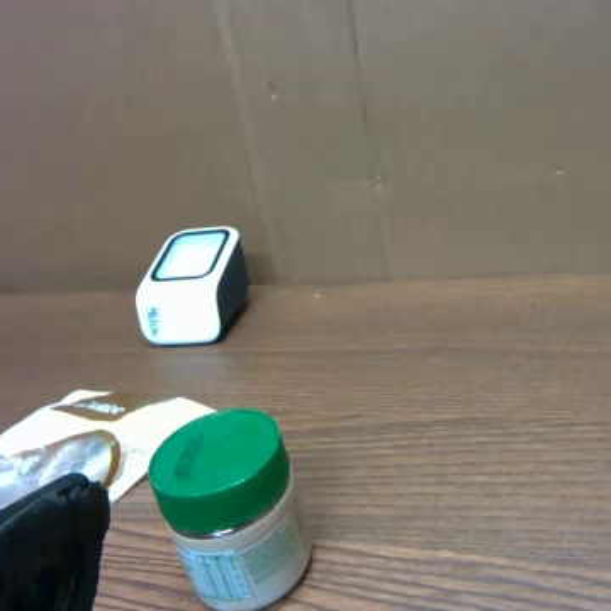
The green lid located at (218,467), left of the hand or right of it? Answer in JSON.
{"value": "left"}
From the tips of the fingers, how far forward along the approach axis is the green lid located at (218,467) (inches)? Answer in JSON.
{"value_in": 5.3}
